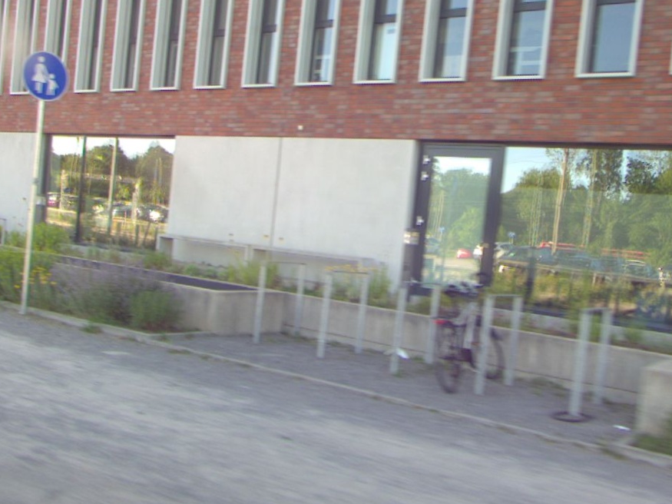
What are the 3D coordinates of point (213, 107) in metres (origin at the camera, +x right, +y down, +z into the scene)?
(-2.53, -2.89, 15.80)

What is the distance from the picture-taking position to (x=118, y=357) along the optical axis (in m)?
7.60

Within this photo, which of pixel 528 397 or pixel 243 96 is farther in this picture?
pixel 243 96

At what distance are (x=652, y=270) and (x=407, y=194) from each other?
4.16 metres

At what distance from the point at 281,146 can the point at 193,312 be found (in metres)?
5.73

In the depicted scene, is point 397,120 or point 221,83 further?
point 221,83

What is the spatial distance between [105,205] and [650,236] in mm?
15472

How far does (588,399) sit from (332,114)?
304 inches

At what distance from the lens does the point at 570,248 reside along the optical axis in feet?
38.4

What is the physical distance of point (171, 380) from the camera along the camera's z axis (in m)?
6.87

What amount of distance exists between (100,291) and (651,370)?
6.55 metres

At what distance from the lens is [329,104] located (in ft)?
46.5

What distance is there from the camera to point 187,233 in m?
16.1

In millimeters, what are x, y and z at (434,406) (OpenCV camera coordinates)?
(893, 1348, 6840)

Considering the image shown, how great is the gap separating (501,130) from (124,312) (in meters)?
6.46

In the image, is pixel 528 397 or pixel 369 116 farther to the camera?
pixel 369 116

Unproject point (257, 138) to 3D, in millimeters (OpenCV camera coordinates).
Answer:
(-1552, -2159, 15092)

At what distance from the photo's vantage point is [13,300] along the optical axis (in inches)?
401

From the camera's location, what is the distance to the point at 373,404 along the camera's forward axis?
6.77m

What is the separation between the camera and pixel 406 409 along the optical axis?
677 cm

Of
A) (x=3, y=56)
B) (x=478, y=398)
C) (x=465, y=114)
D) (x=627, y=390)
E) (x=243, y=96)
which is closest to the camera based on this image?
(x=478, y=398)

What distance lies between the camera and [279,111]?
1479 centimetres

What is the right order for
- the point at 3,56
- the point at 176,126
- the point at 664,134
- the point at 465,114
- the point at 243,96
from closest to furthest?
the point at 664,134
the point at 465,114
the point at 243,96
the point at 176,126
the point at 3,56
